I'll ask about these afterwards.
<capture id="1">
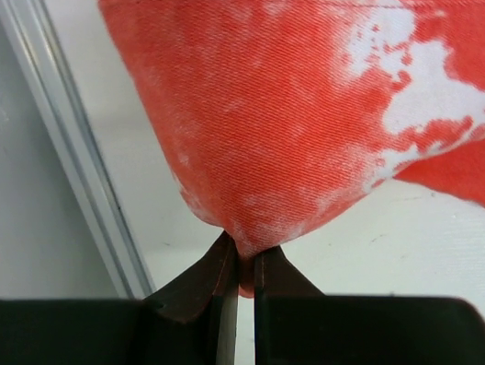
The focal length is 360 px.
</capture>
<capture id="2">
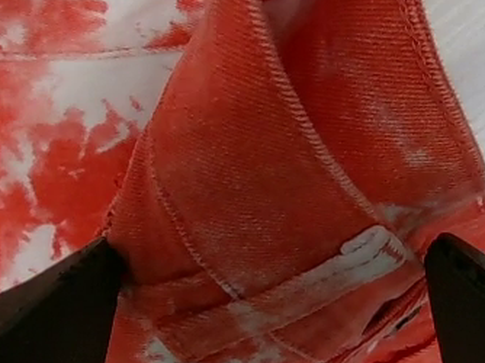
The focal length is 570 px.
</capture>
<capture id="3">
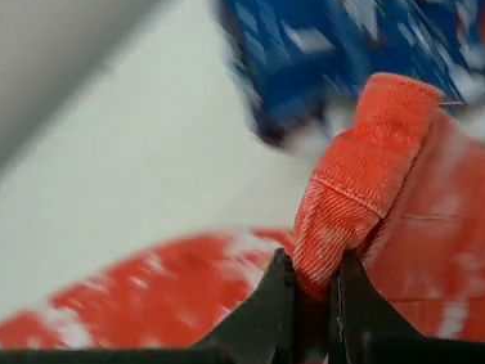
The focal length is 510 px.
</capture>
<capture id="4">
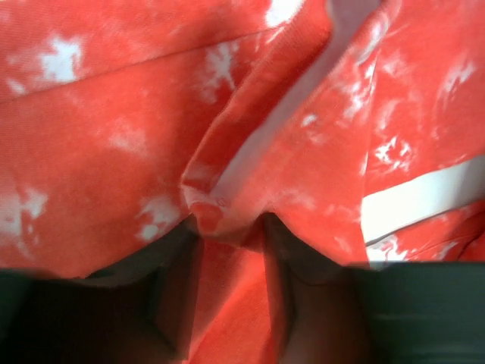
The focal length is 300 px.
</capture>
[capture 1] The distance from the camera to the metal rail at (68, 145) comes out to 259mm.
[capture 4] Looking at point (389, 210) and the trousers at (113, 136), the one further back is point (389, 210).
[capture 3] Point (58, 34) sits 570mm from the camera.
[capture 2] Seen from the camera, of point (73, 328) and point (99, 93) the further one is point (99, 93).
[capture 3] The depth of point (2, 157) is 695mm.
